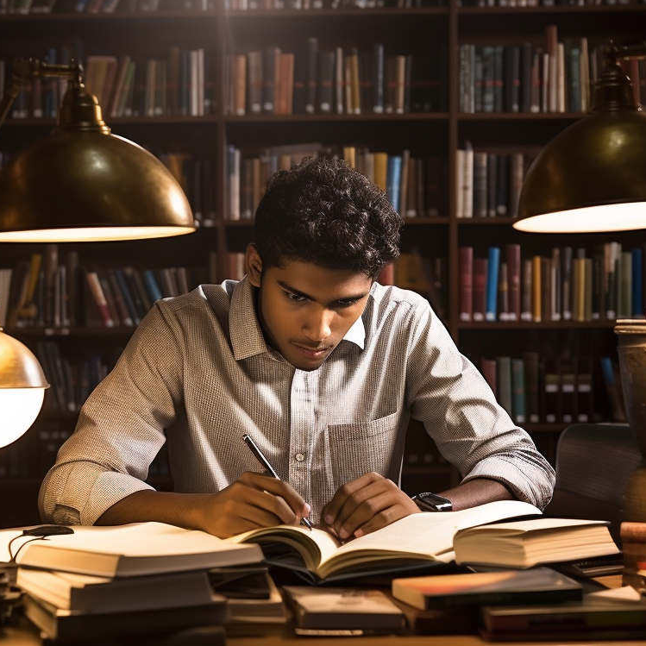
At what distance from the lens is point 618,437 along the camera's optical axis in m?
2.33

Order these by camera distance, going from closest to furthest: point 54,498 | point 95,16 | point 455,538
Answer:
point 455,538 < point 54,498 < point 95,16

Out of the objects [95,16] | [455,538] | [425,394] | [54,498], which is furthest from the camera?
[95,16]

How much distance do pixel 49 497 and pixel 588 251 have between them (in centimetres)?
257

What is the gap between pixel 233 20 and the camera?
136 inches

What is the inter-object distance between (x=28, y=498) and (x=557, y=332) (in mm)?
2128

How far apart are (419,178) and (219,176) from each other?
2.36 feet

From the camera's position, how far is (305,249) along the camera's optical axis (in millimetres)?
1558

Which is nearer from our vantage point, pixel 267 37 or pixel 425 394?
pixel 425 394

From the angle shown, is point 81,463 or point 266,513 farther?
point 81,463

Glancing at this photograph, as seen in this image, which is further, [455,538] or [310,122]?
[310,122]

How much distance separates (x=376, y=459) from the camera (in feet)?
5.90

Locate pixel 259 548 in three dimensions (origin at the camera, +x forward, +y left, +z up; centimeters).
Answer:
(93, 6, -23)

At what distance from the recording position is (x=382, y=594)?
3.14 ft

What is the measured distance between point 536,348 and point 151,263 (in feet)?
5.00

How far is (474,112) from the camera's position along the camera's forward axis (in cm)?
333

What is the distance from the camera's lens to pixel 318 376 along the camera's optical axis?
5.89 ft

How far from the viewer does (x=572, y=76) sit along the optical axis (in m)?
3.37

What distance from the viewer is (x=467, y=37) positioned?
363 cm

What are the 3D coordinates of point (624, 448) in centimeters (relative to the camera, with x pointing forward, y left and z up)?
(228, -74, -31)

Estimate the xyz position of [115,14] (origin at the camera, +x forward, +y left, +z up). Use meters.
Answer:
(3.33, 0.74, 1.10)

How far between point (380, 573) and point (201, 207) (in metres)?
2.51

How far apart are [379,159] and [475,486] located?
201 centimetres
